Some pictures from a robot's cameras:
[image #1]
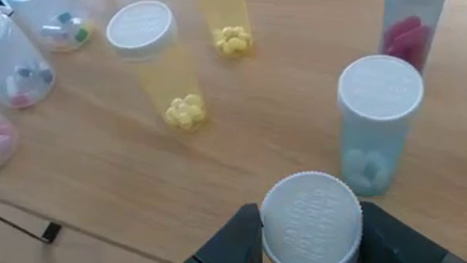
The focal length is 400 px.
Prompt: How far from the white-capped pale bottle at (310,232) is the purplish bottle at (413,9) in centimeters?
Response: 11 centimeters.

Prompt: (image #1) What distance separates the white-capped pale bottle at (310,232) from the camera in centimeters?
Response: 10 centimeters.

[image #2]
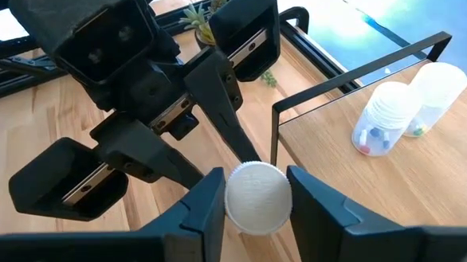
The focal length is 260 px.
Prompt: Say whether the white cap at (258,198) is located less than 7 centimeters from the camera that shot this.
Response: No.

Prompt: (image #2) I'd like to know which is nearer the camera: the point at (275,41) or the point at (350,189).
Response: The point at (275,41).

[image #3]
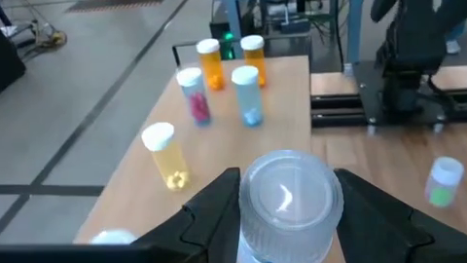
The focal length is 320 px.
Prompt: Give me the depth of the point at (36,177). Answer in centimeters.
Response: 187 centimeters.

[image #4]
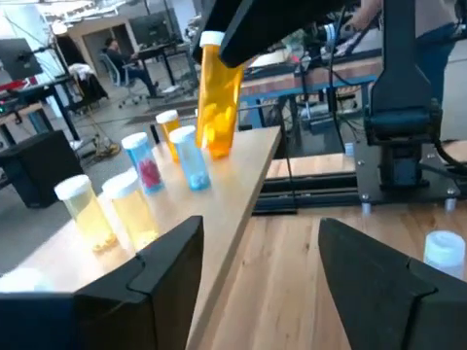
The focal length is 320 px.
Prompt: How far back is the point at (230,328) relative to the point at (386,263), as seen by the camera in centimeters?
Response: 26 centimeters.

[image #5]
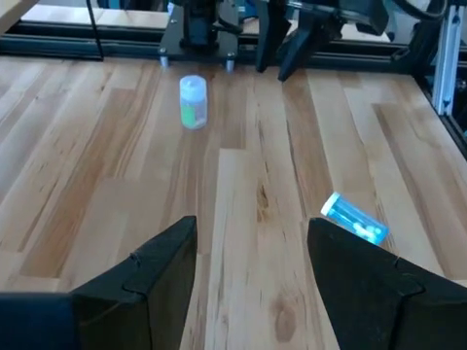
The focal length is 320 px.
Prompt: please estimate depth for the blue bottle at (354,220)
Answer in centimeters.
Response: 31 centimeters.

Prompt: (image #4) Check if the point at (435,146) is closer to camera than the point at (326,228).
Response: No.

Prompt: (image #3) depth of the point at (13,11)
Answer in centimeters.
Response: 393 centimeters.

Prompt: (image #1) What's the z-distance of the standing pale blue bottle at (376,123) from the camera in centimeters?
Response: 12 centimeters.

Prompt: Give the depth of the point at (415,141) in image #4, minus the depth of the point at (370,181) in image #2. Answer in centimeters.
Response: 19 centimeters.

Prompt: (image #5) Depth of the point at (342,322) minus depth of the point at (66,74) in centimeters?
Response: -39 centimeters.

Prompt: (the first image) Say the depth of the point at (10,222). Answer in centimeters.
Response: 38 centimeters.

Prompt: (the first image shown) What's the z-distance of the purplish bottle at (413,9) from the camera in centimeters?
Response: 15 centimeters.

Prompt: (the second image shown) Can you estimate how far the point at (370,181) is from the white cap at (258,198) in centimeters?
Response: 16 centimeters.

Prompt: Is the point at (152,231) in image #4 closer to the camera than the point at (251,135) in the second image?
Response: Yes.

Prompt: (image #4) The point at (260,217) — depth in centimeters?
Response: 50 centimeters.

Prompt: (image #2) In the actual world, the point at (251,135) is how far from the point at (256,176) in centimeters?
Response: 33 centimeters.

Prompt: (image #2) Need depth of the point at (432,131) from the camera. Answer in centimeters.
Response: 24 centimeters.

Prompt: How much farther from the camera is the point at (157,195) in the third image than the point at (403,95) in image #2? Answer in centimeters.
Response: 10 centimeters.

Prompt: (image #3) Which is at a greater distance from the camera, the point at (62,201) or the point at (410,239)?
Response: The point at (62,201).

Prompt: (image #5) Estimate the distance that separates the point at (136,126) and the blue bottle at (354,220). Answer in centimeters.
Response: 28 centimeters.

